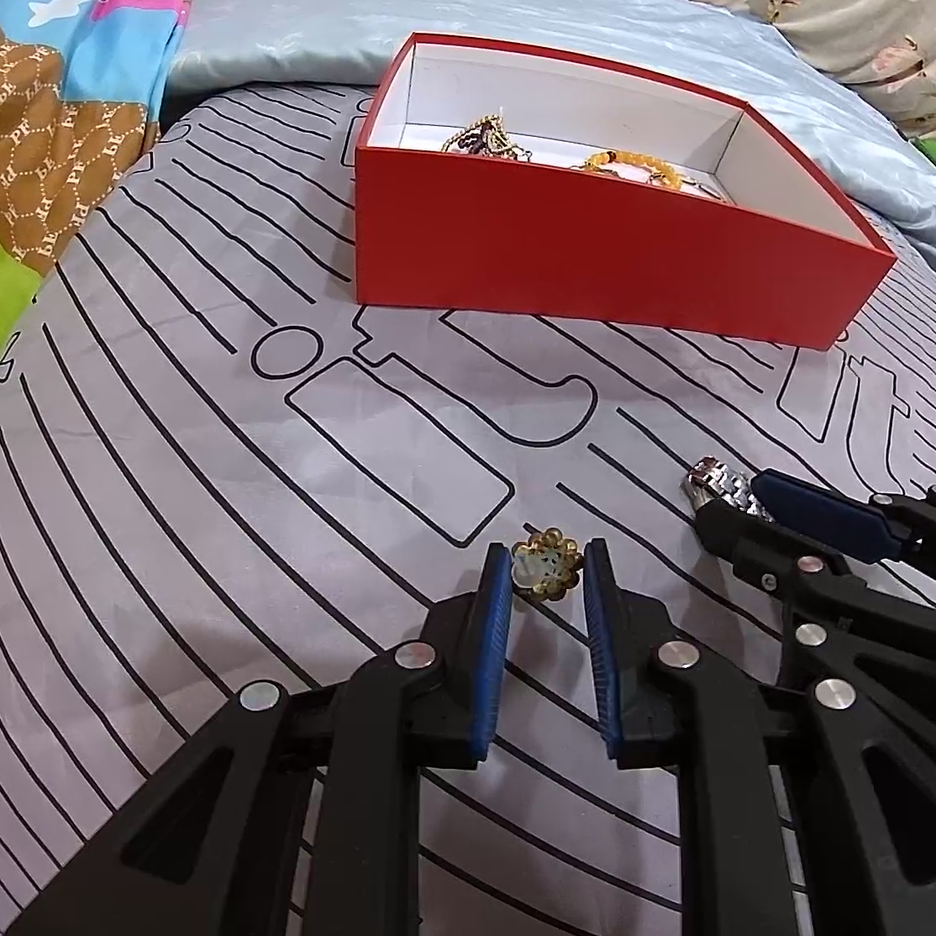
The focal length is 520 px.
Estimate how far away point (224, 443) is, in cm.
13.9
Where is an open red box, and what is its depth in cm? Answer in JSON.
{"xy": [587, 255], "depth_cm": 17.9}
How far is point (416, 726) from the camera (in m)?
0.066
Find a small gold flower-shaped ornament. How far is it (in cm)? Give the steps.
Location: (543, 568)
Edge pixels: (547, 528), (547, 601)
Span in pixels = 601 - 528 = 73 px
Real span ≈ 1.9 cm
Depth = focal length × real span / span in pixels = 520 × 1.9 / 73 = 13.5 cm
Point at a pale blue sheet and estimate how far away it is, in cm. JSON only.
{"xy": [310, 20], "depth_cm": 30.8}
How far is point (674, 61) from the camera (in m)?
0.432
